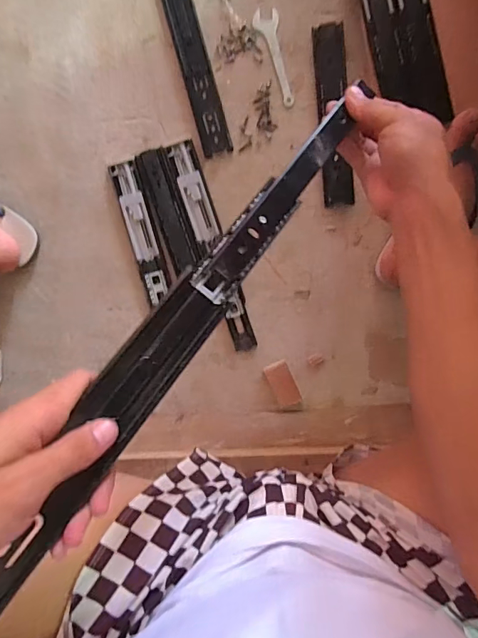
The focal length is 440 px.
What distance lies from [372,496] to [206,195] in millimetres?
465

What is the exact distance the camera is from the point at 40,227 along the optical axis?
2.282 feet

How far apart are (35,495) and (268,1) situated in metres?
0.686

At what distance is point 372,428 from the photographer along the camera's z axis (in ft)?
1.918

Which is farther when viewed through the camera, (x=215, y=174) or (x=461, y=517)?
(x=215, y=174)

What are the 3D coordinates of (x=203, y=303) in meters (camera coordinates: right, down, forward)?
(-0.026, -0.012, 0.333)

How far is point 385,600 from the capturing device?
0.325m

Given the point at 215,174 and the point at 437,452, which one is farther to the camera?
the point at 215,174

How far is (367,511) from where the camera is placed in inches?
15.59

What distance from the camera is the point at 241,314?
687 millimetres

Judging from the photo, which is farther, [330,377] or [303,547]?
[330,377]

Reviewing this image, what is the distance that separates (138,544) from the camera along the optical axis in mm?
399

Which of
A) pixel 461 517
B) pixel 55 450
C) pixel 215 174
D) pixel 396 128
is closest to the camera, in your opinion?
pixel 55 450

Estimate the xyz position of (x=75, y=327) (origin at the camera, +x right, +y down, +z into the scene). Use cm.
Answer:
(-25.6, 1.3, 71.7)

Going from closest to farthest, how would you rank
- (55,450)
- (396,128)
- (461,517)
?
(55,450)
(461,517)
(396,128)

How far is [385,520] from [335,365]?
32.0 centimetres

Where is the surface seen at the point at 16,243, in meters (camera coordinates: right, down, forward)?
(-0.327, -0.112, 0.673)

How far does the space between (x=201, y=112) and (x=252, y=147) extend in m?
0.091

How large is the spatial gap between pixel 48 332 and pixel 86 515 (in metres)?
0.490

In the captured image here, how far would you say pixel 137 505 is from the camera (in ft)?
1.393

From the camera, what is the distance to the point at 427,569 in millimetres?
359

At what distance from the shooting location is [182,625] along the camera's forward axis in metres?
0.317

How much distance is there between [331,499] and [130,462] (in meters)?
0.259
